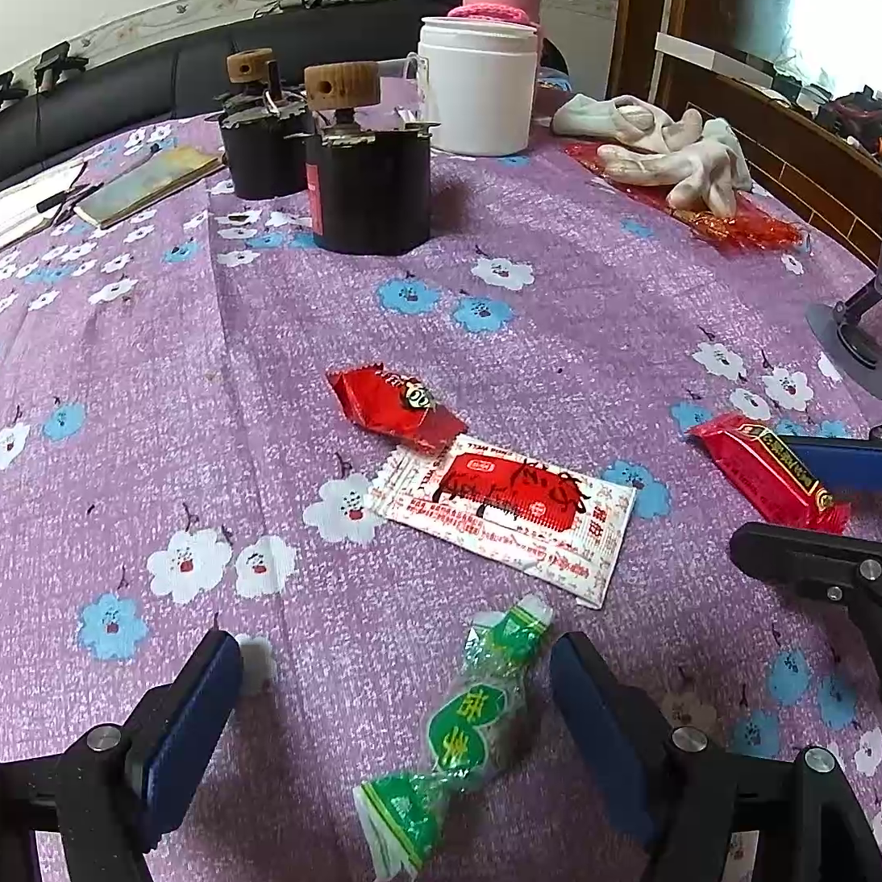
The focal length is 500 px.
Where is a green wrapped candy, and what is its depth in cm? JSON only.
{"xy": [456, 734], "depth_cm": 9.5}
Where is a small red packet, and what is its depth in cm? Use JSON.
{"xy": [396, 406], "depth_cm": 14.5}
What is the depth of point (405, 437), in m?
0.14
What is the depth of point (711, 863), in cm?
4.3
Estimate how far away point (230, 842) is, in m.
0.10
